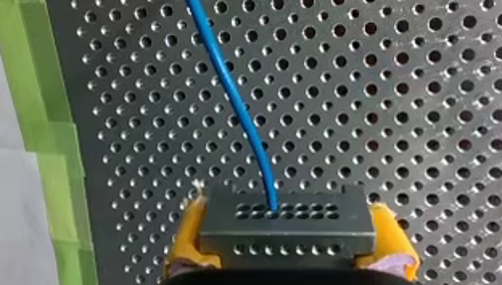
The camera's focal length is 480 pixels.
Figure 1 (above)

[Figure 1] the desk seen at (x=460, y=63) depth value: 304 millimetres.
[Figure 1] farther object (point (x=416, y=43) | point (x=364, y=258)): Point (x=416, y=43).
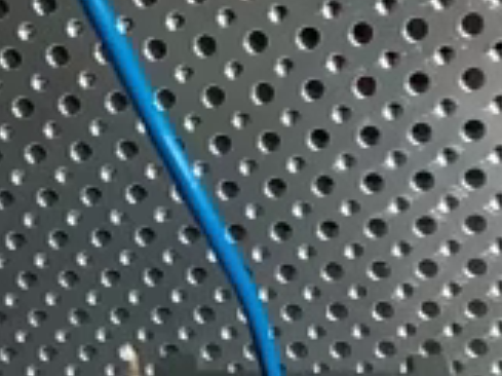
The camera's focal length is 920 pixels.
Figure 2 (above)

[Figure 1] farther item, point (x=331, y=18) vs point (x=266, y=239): Point (x=331, y=18).
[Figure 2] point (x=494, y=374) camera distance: 402 millimetres.
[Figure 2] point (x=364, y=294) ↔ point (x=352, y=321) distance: 15 millimetres.
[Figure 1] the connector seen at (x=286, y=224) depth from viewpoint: 114 millimetres.
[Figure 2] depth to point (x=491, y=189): 367 millimetres.
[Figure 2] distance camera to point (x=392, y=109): 365 millimetres.
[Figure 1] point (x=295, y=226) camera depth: 113 millimetres.
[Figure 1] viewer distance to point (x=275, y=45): 333 millimetres.
